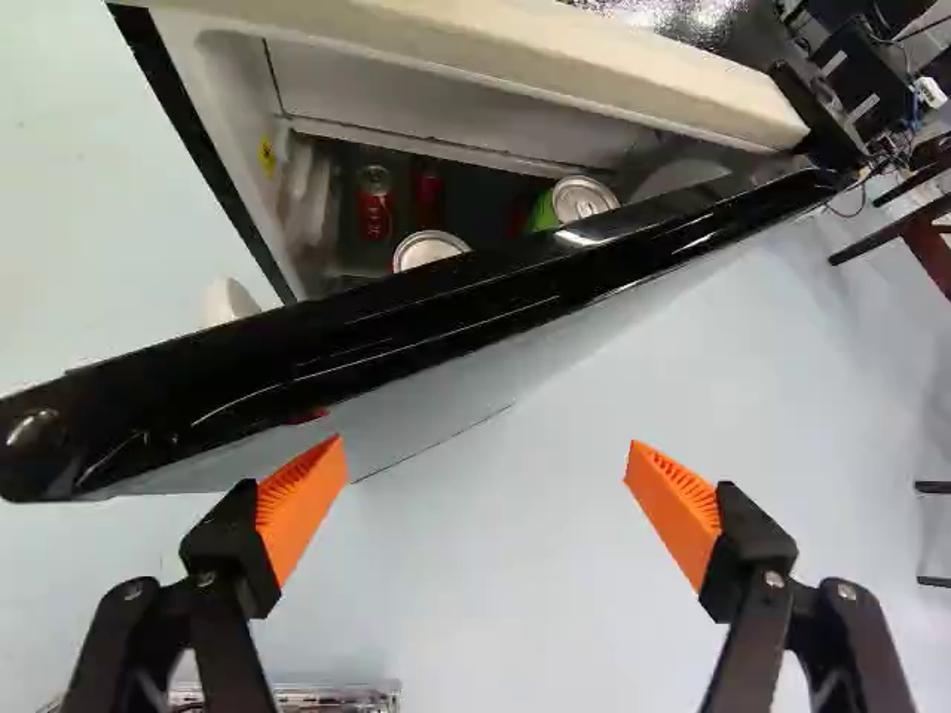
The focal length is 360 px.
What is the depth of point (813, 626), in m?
0.099
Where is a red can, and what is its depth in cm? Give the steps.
Position in the image: (375, 184)
Edge pixels: (375, 165), (375, 241)
Size in the image = 241 - 165 = 76 px
Actual size ~ 10.7 cm
Depth = focal length * actual size / size in the image = 360 * 10.7 / 76 = 50.7 cm
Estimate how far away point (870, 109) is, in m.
0.999
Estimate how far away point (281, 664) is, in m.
0.679
